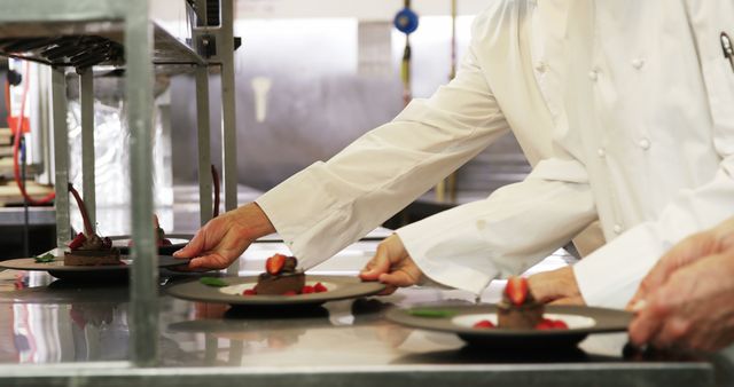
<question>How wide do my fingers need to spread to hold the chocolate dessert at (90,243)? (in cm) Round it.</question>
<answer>7 centimeters</answer>
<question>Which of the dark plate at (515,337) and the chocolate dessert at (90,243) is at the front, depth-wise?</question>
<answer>the dark plate</answer>
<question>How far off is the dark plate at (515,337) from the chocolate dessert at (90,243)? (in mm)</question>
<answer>929 millimeters</answer>
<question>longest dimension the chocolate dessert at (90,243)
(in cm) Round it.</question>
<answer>13 centimeters</answer>
